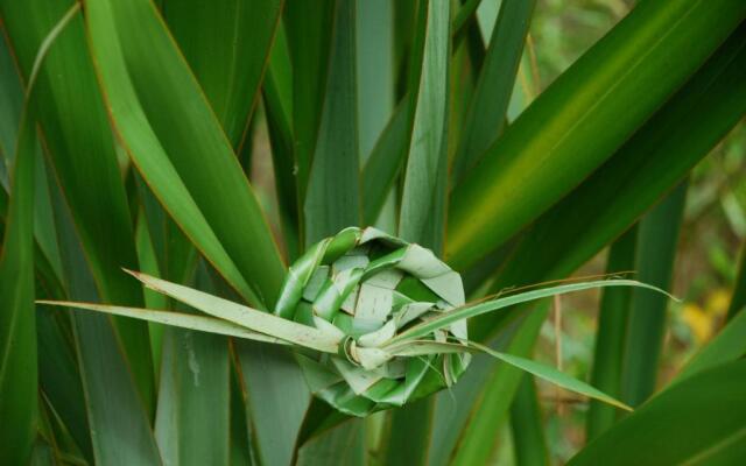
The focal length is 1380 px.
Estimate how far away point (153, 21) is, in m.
0.750
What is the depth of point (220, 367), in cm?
85.4
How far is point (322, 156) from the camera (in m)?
0.880
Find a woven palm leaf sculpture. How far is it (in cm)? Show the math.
Location: (361, 320)
Endpoints: (40, 302), (651, 288)
Apparent size = sqrt((651 - 40)^2 + (302 - 288)^2) = 611 px
Physical size ≈ 34.0 cm
Depth = focal length * physical size / apparent size = 1380 * 34.0 / 611 = 76.8 cm
